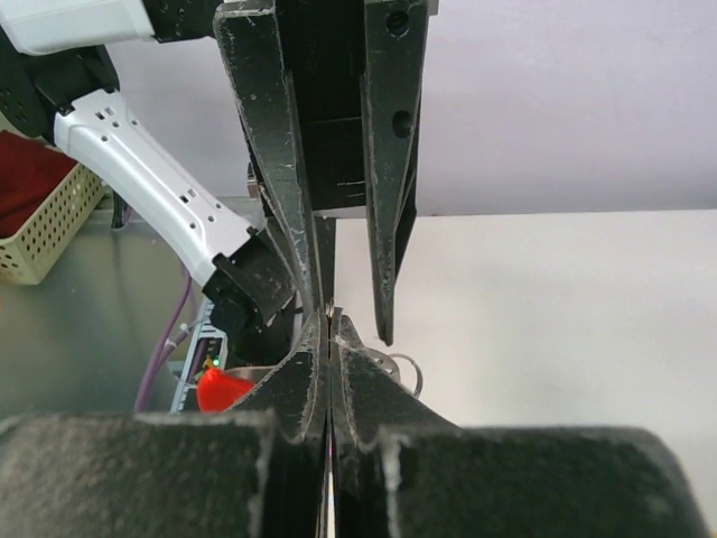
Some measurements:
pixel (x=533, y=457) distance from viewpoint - 33 mm.
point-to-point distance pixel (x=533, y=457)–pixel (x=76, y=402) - 566 mm.
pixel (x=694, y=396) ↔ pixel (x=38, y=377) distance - 692 mm.
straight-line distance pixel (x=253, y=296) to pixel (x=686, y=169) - 706 mm.
